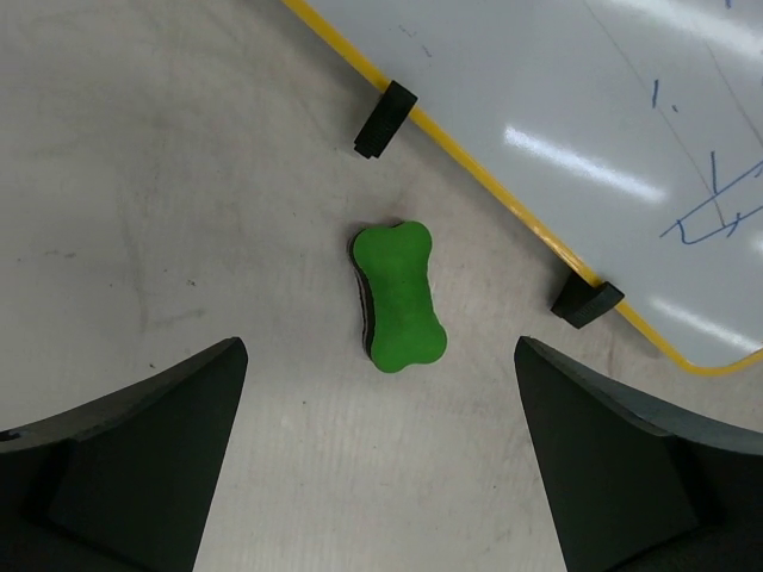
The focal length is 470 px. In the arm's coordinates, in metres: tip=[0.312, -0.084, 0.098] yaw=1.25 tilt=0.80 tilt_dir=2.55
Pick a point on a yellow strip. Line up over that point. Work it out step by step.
Yellow strip: at (318, 29)
Going straight down, the gripper lands at: (333, 304)
Gap right in the picture ≈ -0.010 m
Gap up in the picture ≈ 0.118 m
Picture right, in the arm's axes = (cos(yaw), sin(yaw)) = (cos(1.25), sin(1.25)) = (0.315, 0.949)
Picture up, in the arm's axes = (-sin(yaw), cos(yaw)) = (-0.949, 0.315)
Move = gap right · picture right + gap up · picture up = -0.010 · (0.315, 0.949) + 0.118 · (-0.949, 0.315) = (-0.115, 0.028) m
New position = tip + move = (0.312, -0.084) + (-0.115, 0.028) = (0.197, -0.056) m
Length of the move = √((-0.115)² + 0.028²) = 0.118 m
Lined up already (within 0.02 m)? 0.118 ≥ 0.02, so no
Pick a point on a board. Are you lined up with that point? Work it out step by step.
Board: at (608, 118)
Going straight down, the gripper lands at: (333, 304)
Gap right in the picture ≈ 0.110 m
Gap up in the picture ≈ 0.085 m
Picture right, in the arm's axes = (cos(yaw), sin(yaw)) = (cos(1.25), sin(1.25)) = (0.315, 0.949)
Picture up, in the arm's axes = (-sin(yaw), cos(yaw)) = (-0.949, 0.315)
Move = gap right · picture right + gap up · picture up = 0.110 · (0.315, 0.949) + 0.085 · (-0.949, 0.315) = (-0.046, 0.131) m
New position = tip + move = (0.312, -0.084) + (-0.046, 0.131) = (0.266, 0.047) m
Length of the move = √((-0.046)² + 0.131²) = 0.139 m
Lined up (within 0.02 m)? 0.139 ≥ 0.02, so no
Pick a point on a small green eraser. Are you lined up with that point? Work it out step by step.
Small green eraser: at (390, 255)
Going straight down, the gripper lands at: (333, 304)
Gap right in the picture ≈ 0.025 m
Gap up in the picture ≈ 0.025 m
Picture right, in the arm's axes = (cos(yaw), sin(yaw)) = (cos(1.25), sin(1.25)) = (0.315, 0.949)
Picture up, in the arm's axes = (-sin(yaw), cos(yaw)) = (-0.949, 0.315)
Move = gap right · picture right + gap up · picture up = 0.025 · (0.315, 0.949) + 0.025 · (-0.949, 0.315) = (-0.016, 0.032) m
New position = tip + move = (0.312, -0.084) + (-0.016, 0.032) = (0.296, -0.052) m
Length of the move = √((-0.016)² + 0.032²) = 0.036 m
Lined up (within 0.02 m)? 0.036 ≥ 0.02, so no
